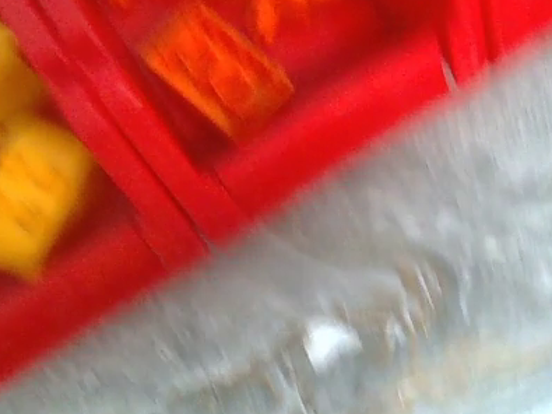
How far away does the surface at (189, 393) sit from the point where this was shot?
(A) 21.6 cm
(B) 12.3 cm
Answer: A
Is the distance from the camera to the surface at (143, 108) greater than the distance to the surface at (148, 305)?
(A) Yes
(B) No
Answer: B
What's the distance from my viewpoint to the surface at (329, 329)?
(A) 21.7 cm
(B) 14.9 cm
Answer: A
